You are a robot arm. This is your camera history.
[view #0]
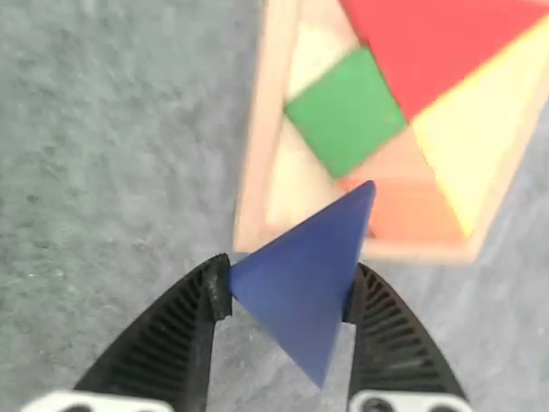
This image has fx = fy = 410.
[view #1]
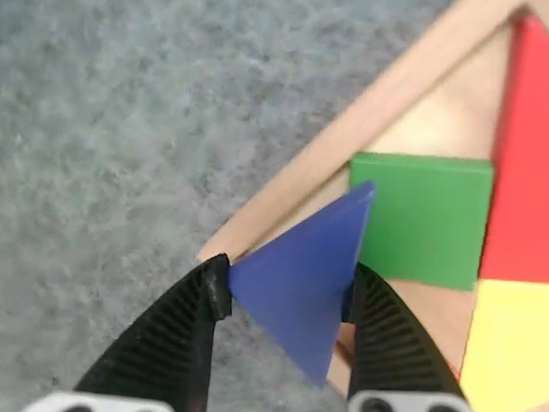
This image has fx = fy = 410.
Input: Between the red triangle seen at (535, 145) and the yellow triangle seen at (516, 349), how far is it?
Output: Somewhere around 69 mm.
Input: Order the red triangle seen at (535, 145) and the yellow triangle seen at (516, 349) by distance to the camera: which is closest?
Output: The red triangle is closer to the camera.
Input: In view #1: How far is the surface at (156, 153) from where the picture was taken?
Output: It's about 134 mm away.
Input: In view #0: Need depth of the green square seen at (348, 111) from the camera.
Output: 154 mm or so.
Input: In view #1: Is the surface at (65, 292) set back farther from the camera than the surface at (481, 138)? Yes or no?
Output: yes
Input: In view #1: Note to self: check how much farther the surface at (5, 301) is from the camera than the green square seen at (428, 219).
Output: 50 mm farther.
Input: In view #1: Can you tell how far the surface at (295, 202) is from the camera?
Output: Maybe 129 mm.
